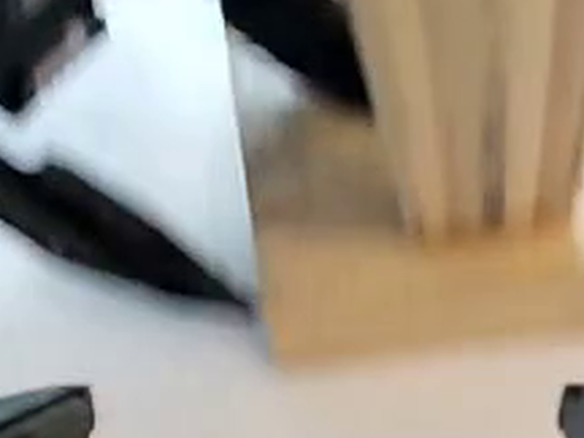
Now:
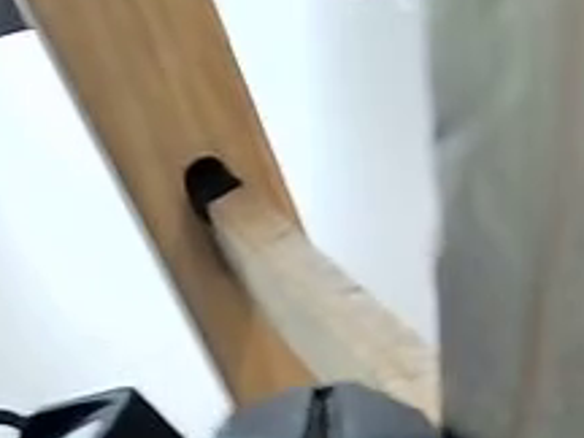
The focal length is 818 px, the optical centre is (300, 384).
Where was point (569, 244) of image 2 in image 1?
moved
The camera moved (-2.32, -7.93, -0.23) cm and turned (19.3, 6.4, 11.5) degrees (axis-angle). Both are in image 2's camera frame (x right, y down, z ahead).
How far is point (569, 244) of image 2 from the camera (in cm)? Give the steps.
Same point in image 1: it moved, so can't triangulate
Estimated depth ≈ 6.6 cm
